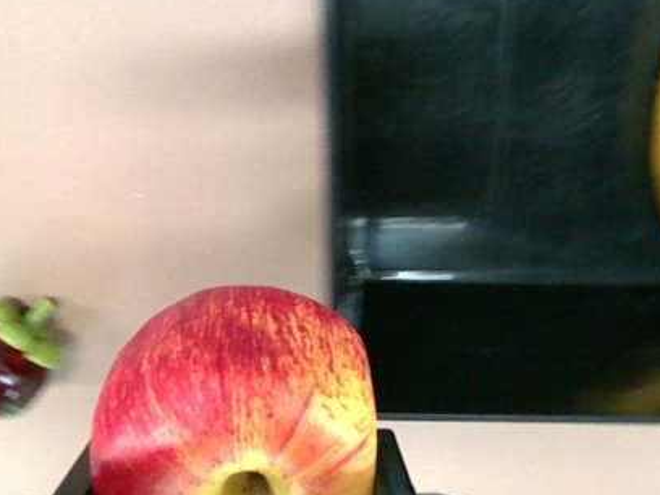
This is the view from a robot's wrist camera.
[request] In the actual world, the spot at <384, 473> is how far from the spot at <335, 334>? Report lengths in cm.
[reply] 3 cm
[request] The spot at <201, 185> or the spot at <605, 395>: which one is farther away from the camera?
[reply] the spot at <201, 185>
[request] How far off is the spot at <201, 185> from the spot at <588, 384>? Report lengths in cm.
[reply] 21 cm
